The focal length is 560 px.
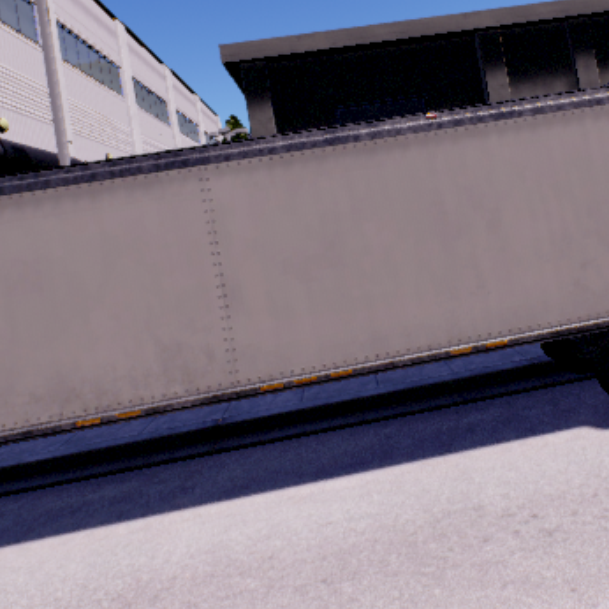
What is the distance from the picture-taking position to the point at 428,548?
5308mm

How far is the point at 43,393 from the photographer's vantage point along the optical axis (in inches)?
268

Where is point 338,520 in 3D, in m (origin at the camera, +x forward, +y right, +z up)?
(6.17, 0.40, -2.10)

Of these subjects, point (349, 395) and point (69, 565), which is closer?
point (69, 565)

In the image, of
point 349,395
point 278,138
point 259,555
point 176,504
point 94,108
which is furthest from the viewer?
point 94,108

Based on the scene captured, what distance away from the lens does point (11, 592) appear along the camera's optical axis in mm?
6403

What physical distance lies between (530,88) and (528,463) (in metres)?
20.2

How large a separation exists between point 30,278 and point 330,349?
333cm

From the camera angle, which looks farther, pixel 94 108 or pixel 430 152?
pixel 94 108

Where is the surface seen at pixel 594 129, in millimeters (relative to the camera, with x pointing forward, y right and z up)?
(6035, 3440, 2059)

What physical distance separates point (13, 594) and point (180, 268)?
10.9 feet

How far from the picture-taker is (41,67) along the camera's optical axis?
67.1 ft

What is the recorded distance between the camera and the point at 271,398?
1009 centimetres

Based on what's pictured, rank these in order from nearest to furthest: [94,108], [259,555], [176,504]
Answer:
[259,555] → [176,504] → [94,108]

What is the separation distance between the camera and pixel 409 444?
7.60 meters

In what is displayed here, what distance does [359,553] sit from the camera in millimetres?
5504

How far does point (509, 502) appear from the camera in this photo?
5677 mm

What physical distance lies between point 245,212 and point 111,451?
4761 millimetres

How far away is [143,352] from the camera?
6700 millimetres

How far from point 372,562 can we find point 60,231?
4615mm

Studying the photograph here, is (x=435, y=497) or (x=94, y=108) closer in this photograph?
(x=435, y=497)

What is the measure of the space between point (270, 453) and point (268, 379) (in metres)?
2.12

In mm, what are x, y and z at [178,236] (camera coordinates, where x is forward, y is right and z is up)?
(6504, -1362, 801)
